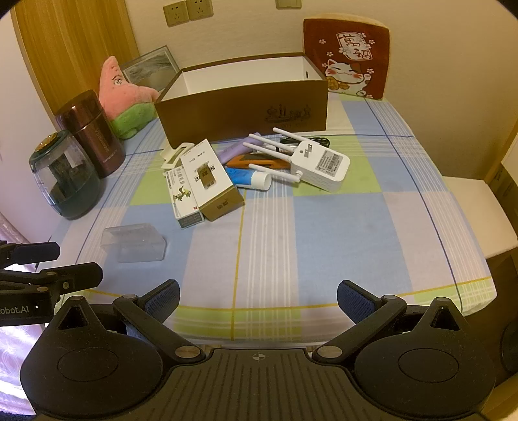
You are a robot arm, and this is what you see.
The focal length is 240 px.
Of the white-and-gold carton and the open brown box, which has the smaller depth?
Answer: The white-and-gold carton is closer to the camera.
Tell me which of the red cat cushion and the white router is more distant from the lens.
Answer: The red cat cushion is the more distant one.
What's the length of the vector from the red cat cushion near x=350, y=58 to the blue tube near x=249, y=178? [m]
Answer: ~0.466 m
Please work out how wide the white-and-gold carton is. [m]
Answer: My estimate is 0.057 m.
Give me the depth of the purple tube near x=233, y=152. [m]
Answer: The purple tube near x=233, y=152 sits about 0.432 m away.
